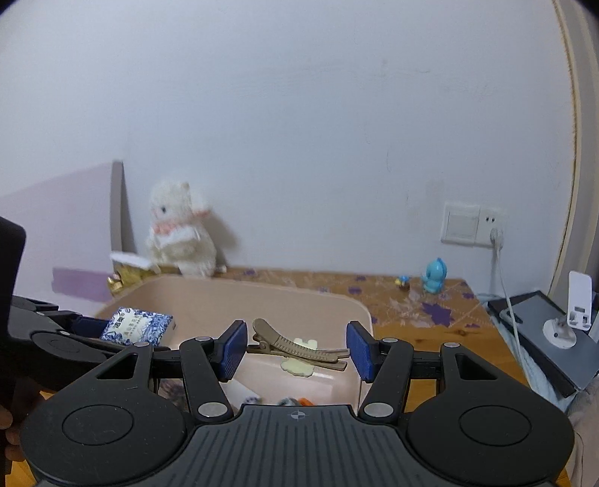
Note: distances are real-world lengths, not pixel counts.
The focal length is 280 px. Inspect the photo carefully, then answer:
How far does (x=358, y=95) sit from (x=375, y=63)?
83mm

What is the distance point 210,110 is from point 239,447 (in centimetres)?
63.8

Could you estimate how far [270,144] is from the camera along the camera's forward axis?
56.3 centimetres

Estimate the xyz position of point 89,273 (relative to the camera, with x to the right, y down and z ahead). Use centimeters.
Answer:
(-59.3, 7.2, 63.2)

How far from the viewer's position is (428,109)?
48.8cm

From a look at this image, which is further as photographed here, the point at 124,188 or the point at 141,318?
the point at 124,188

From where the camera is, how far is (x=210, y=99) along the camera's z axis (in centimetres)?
54.5

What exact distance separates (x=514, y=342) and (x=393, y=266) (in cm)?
32.5

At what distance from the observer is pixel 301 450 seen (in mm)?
43

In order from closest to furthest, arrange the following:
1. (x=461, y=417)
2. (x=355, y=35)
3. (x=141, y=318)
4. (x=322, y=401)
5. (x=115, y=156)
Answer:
(x=461, y=417) → (x=141, y=318) → (x=322, y=401) → (x=355, y=35) → (x=115, y=156)

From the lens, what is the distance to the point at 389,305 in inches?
19.55

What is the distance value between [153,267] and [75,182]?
18.33 inches

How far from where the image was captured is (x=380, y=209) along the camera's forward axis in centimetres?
57.5

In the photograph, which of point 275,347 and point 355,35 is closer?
point 275,347

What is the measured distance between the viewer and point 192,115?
560mm

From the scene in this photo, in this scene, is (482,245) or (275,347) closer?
(275,347)

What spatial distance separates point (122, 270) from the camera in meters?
0.490

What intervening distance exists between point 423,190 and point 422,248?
0.429 feet

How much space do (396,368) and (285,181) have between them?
1.774 ft

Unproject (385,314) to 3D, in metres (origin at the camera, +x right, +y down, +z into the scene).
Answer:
(0.152, 0.123, 0.469)

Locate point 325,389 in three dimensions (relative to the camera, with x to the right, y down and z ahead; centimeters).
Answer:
(3.1, 17.7, 30.9)

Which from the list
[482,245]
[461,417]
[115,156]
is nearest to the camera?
[461,417]

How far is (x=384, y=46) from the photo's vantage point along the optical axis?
0.456 m
